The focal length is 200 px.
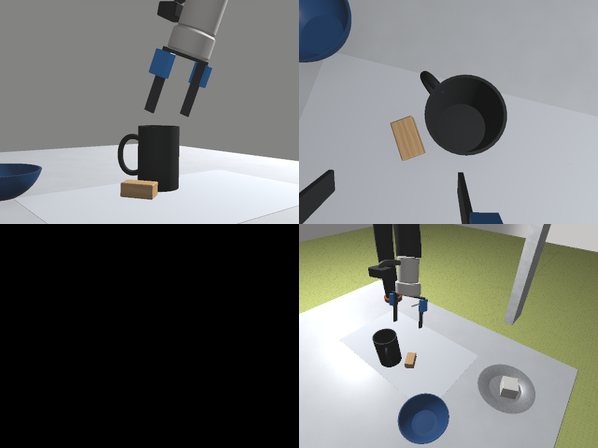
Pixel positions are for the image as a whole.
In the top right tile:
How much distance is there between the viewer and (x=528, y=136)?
11.47 inches

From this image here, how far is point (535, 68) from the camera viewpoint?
0.31 metres

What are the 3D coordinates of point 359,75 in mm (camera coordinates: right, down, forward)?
(-139, -56, 314)

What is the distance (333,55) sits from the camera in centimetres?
32.2

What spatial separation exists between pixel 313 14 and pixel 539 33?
1.190 ft

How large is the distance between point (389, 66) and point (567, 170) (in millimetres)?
297

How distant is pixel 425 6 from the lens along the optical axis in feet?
1.10

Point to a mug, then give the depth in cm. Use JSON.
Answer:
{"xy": [464, 113], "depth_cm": 29.5}

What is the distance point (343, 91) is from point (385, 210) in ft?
0.61

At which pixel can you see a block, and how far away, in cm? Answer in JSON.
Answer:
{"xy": [407, 138], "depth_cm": 27.1}

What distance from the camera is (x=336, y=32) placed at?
12.81 inches

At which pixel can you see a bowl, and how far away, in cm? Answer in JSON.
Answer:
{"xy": [307, 21], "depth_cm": 32.9}

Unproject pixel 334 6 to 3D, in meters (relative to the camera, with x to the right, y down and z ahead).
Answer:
(-0.181, -0.168, 0.322)

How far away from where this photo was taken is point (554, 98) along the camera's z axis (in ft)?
0.99

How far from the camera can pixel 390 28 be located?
1.081 ft

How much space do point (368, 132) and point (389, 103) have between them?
0.05m

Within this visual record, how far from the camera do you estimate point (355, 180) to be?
28.4 cm
